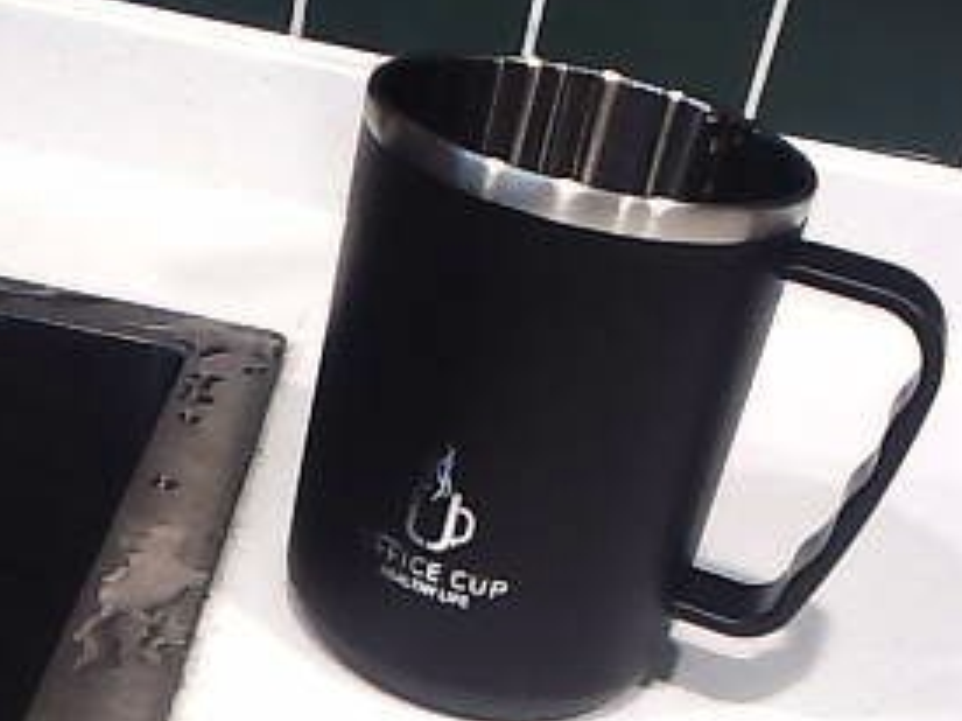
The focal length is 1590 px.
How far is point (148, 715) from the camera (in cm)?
28.8
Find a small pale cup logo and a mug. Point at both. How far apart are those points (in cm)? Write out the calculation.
Small pale cup logo: at (439, 523), depth ≈ 29.0 cm
Mug: at (571, 243), depth ≈ 26.0 cm
Difference in the image plane ≈ 5.1 cm
Depth difference = 29.0 − 26.0 = 3.0 cm
Distance = √(difference in the image plane² + depth difference²) = √(5.1² + 3.0²) = 5.9 cm
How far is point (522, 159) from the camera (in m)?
0.322
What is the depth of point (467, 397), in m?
0.278
